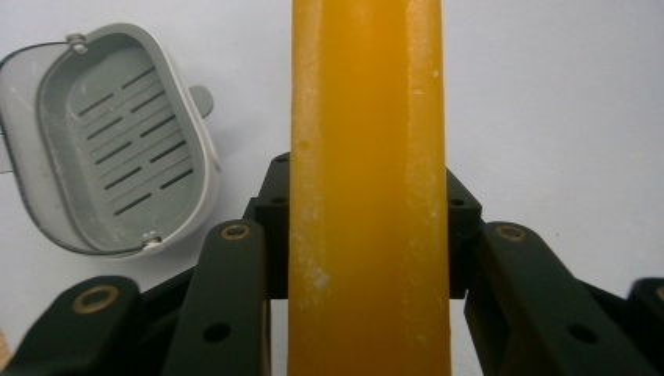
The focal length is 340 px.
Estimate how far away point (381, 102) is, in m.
0.072
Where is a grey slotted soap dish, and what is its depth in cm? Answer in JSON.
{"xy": [118, 144], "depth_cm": 19.1}
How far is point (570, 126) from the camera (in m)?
0.244
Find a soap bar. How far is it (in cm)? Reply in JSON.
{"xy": [368, 188], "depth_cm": 7.1}
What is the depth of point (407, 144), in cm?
7.2
